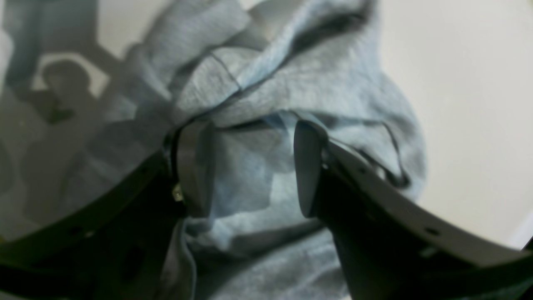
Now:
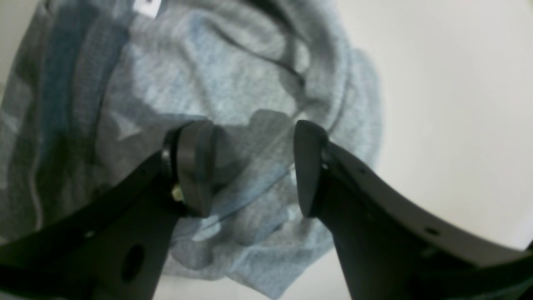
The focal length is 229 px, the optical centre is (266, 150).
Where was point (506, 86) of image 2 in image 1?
[499, 147]
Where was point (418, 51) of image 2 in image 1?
[438, 115]
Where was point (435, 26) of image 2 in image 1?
[455, 95]
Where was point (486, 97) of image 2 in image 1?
[482, 154]
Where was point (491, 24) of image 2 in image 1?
[498, 96]
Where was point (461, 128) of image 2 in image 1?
[457, 177]
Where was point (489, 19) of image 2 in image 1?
[498, 92]
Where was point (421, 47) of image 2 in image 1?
[440, 111]
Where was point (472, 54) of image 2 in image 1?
[479, 119]
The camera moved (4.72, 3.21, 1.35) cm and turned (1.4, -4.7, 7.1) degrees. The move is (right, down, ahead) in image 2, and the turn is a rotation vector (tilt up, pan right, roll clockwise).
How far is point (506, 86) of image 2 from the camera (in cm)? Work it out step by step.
Match in image 1: (499, 147)
Lens distortion: small
With the camera's turn undone = (499, 147) rotated by (-1.4, 4.7, -7.1) degrees = (538, 120)
Parallax in y = 120 - 86 = 34 px
Pixels from centre = 120 - 150 = -30 px
Depth = (focal length * move down - pixels from centre * move ahead) / parallax = (229 * 3.21 - (-30) * 1.35) / 34 = (735.09 - (-40.5)) / 34 = 775.59 / 34 = 22.8 cm
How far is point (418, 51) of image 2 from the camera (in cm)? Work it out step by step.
Match in image 1: (438, 115)
Lens distortion: small
With the camera's turn undone = (438, 115) rotated by (-1.4, 4.7, -7.1) degrees = (463, 95)
Parallax in x = 463 - 418 = 45 px
Pixels from centre = 463 - 266 = 197 px
Depth = (focal length * move right - pixels from centre * move ahead) / parallax = (229 * 4.72 - 197 * 1.35) / 45 = (1080.88 - 265.95) / 45 = 814.93 / 45 = 18.1 cm
